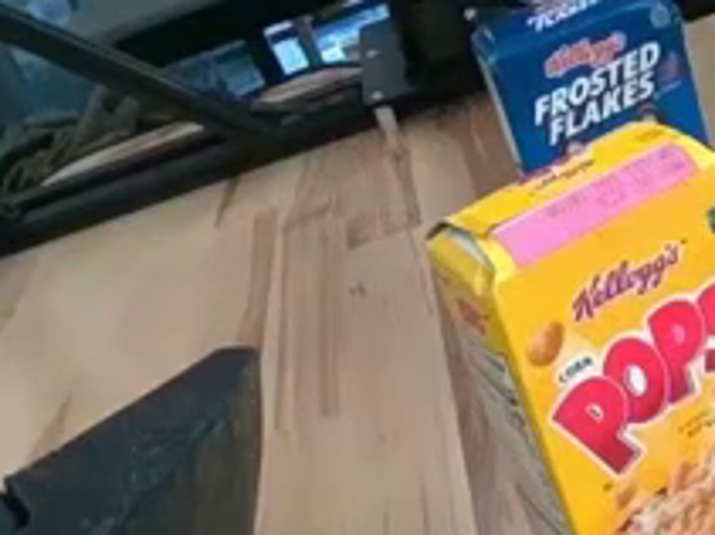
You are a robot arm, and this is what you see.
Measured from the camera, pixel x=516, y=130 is 42 centimeters away.
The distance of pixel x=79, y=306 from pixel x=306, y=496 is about 29 centimeters.
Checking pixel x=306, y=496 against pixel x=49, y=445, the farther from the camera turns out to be pixel x=49, y=445.
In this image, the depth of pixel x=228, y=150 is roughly 78 centimeters.
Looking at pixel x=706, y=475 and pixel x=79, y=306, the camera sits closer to pixel x=706, y=475.
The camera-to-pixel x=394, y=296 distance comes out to 54 centimeters.
